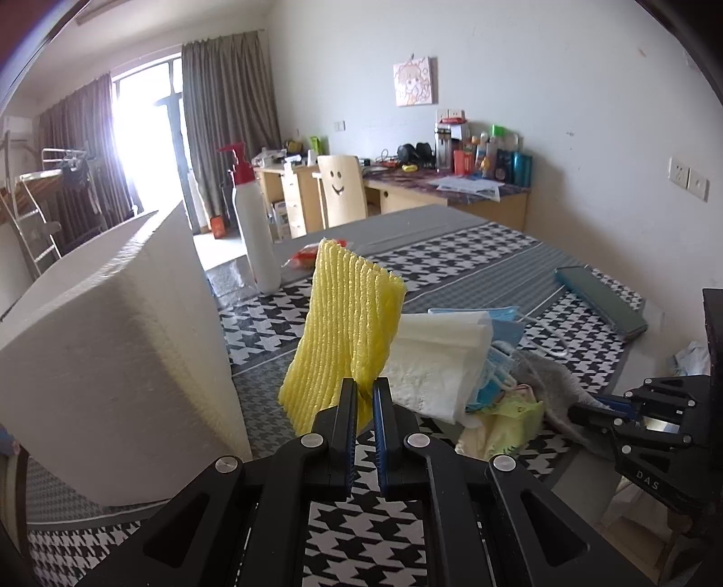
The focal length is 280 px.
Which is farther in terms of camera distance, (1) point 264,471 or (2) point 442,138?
(2) point 442,138

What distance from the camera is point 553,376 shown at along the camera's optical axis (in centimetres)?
17.8

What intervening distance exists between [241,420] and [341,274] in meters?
0.14

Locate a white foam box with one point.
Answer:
[113, 342]

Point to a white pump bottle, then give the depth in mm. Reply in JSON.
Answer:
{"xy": [255, 235], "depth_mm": 308}

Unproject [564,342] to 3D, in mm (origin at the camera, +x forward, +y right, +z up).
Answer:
(243, 216, -30)

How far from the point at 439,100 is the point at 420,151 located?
0.34m

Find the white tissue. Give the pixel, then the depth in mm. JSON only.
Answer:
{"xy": [433, 370], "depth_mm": 171}

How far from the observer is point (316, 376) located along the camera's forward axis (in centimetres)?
13.3

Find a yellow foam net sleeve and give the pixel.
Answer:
[348, 329]

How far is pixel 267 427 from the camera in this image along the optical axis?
197 mm

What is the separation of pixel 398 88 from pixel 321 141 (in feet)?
4.01

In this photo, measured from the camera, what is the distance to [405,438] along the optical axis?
0.08 m

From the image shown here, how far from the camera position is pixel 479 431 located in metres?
0.15

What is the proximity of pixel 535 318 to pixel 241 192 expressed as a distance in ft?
1.23

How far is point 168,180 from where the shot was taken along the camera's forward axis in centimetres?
261.9

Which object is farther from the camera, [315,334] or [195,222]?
[195,222]

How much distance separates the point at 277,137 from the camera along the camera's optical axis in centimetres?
301.4

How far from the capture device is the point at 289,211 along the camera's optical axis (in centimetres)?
200.9

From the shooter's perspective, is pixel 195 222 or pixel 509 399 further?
pixel 195 222

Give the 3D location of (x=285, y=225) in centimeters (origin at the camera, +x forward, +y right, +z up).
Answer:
(244.3, -72.9, 83.0)
